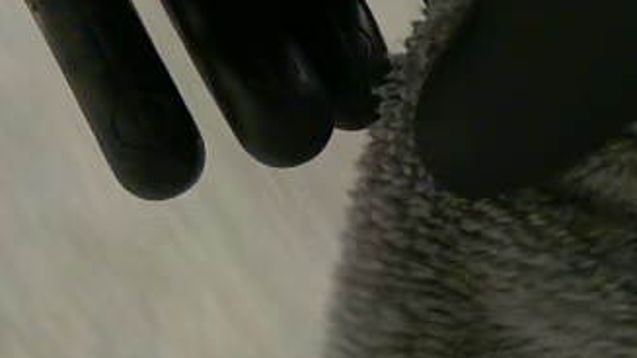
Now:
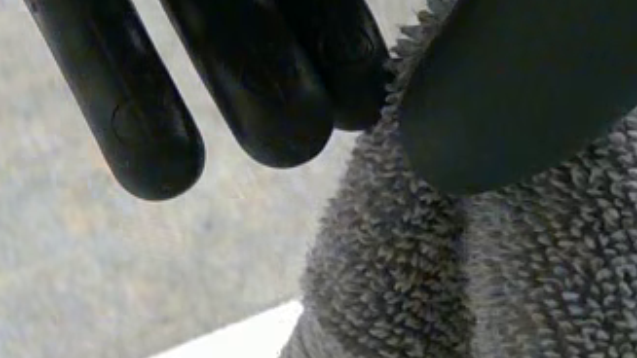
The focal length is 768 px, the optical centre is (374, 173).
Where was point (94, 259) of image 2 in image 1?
out of view
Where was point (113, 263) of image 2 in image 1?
out of view
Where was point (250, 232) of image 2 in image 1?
out of view
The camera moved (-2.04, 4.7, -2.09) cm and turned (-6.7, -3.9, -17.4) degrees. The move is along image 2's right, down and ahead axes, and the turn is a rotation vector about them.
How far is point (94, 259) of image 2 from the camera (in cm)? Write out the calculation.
In image 1: out of view, so can't triangulate
Depth ≈ 67.8 cm
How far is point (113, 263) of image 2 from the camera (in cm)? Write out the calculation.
In image 1: out of view, so can't triangulate
Depth ≈ 68.4 cm
